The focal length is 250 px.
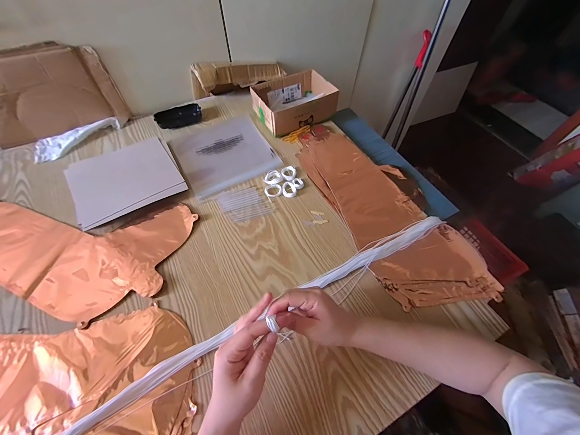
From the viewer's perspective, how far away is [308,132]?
61.6 cm

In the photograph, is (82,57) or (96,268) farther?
(82,57)

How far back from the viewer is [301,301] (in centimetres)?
29.6

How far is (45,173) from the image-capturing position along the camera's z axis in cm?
54.9

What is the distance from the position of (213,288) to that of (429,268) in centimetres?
37.9

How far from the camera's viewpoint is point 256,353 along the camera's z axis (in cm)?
26.4

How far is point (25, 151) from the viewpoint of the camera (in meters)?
0.581

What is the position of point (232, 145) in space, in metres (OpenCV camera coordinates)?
(-0.138, -0.173, 0.603)

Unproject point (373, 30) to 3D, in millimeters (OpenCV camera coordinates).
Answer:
(371, -834, 1117)

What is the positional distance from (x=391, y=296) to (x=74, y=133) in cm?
78.2

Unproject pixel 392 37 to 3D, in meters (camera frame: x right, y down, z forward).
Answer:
(0.445, -0.781, 1.091)

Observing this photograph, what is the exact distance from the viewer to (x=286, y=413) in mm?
332

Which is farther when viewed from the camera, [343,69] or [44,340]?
[343,69]

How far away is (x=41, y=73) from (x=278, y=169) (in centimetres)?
52.1

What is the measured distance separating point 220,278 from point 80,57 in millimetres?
552

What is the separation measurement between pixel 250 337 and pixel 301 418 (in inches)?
6.47

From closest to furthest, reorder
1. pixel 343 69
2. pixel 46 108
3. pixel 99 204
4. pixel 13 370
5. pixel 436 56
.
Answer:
pixel 13 370 < pixel 99 204 < pixel 46 108 < pixel 343 69 < pixel 436 56

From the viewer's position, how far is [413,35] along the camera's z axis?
1.024 m

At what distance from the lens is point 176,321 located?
390 mm

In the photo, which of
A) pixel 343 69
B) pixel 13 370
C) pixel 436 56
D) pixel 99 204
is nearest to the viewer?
pixel 13 370

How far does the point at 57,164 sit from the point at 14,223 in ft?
0.511

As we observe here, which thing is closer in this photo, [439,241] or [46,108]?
[439,241]

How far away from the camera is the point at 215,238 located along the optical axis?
1.537 feet
